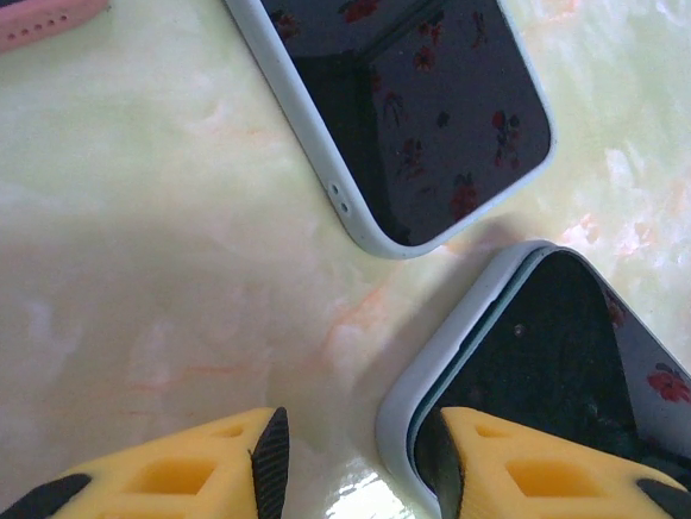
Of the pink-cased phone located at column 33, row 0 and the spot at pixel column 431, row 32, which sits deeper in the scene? The spot at pixel column 431, row 32
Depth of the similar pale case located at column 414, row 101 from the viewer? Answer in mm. 111 mm
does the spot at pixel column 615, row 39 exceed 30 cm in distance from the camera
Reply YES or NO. NO
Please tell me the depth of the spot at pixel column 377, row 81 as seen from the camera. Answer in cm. 10.6 cm
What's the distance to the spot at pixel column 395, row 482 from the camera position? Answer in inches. 4.3 in
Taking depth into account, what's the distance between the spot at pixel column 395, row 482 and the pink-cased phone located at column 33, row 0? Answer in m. 0.118 m
